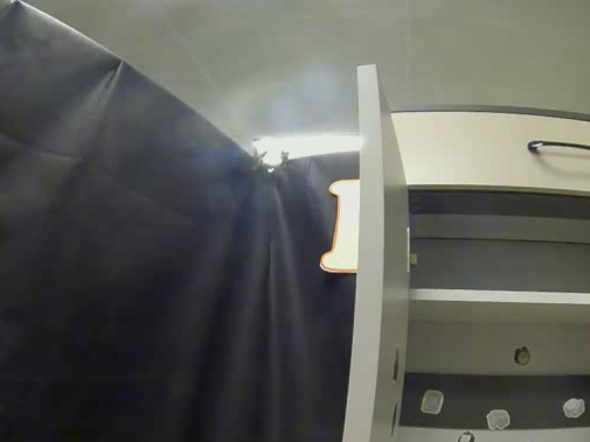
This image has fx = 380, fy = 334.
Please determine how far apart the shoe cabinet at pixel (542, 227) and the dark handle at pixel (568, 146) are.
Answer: ~18.0 cm.
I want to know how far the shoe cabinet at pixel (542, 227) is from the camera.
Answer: ~52.7 cm.
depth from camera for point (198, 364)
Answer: ~75.2 cm.
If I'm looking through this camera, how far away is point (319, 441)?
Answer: ~80.2 cm.
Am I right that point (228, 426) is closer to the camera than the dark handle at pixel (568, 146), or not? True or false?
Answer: False.
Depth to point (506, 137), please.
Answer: ~46.0 cm.
